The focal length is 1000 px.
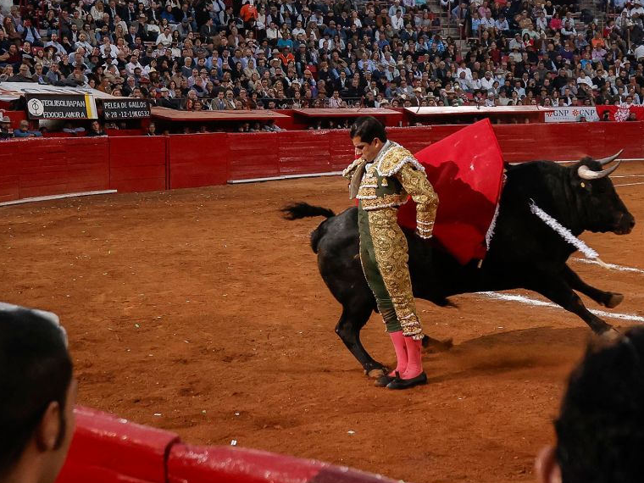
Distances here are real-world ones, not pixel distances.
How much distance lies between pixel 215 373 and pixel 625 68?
25.6 metres

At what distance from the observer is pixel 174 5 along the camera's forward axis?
23.5 m

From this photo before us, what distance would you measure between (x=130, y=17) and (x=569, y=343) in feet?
56.7

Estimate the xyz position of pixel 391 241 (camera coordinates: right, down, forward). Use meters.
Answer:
(0.41, 0.00, 5.94)

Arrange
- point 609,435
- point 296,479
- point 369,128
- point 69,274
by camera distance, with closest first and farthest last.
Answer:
point 609,435 → point 296,479 → point 369,128 → point 69,274

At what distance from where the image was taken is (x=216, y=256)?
10545mm

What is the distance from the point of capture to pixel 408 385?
5951 millimetres

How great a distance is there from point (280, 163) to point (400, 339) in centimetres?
1468

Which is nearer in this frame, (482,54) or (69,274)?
(69,274)

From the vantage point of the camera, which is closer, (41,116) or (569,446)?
(569,446)

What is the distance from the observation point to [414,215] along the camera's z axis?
20.4 ft

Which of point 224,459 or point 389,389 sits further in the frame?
point 389,389

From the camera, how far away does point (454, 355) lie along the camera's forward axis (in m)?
6.73

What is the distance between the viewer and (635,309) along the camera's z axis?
7943mm

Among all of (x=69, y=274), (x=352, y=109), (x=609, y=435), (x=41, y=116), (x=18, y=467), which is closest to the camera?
(x=609, y=435)

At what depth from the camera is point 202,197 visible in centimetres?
1668

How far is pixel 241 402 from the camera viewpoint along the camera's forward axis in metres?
5.59

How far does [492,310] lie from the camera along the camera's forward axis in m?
8.16

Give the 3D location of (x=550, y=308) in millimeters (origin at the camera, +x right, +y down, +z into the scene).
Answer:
(1826, 547, 8165)

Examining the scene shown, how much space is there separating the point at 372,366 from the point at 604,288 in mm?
3422

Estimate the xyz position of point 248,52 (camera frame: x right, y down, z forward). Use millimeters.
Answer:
(-1743, -4451, 23897)

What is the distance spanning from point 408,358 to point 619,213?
232cm

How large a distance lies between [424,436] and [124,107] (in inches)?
589
